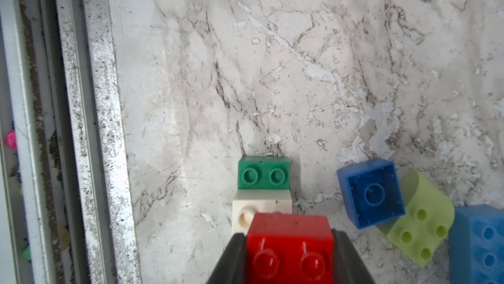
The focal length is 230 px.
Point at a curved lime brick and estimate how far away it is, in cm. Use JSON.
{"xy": [419, 230], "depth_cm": 14.7}
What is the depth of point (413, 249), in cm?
14.6
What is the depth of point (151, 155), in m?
0.156
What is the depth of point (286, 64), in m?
0.163
